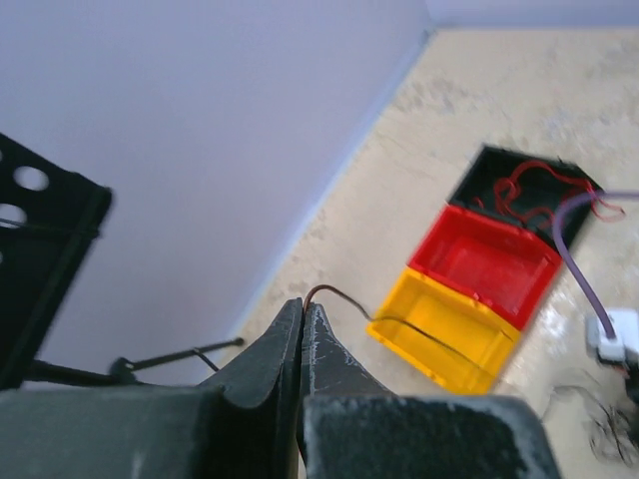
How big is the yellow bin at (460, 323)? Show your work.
Actual size ≈ 18.1 cm
Edge pixels: (388, 297), (500, 369)
Apparent size = √((500 − 388)² + (369 − 297)²) = 133 px
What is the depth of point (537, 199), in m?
0.628
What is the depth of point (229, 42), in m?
0.648
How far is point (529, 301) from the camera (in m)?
0.533
